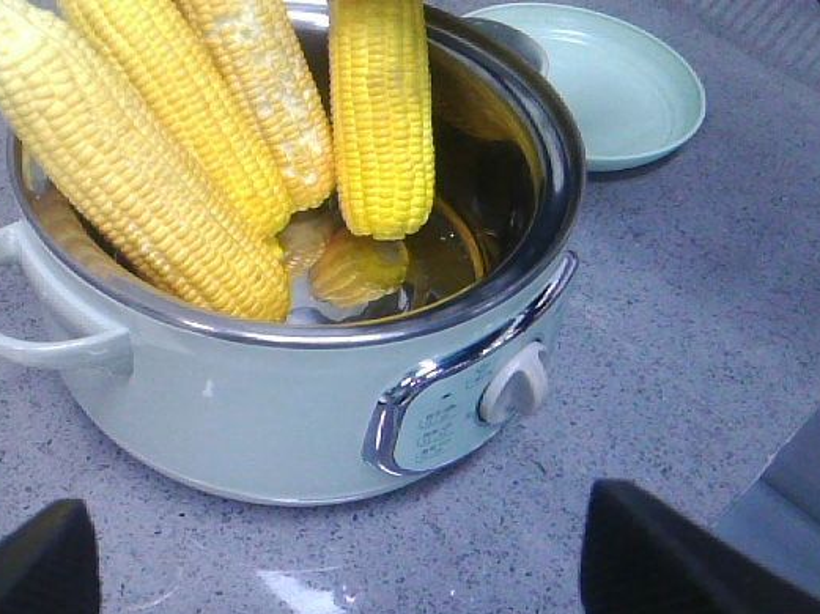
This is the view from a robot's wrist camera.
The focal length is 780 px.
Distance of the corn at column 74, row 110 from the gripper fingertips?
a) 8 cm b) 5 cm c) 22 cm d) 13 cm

c

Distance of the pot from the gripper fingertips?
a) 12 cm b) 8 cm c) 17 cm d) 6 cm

c

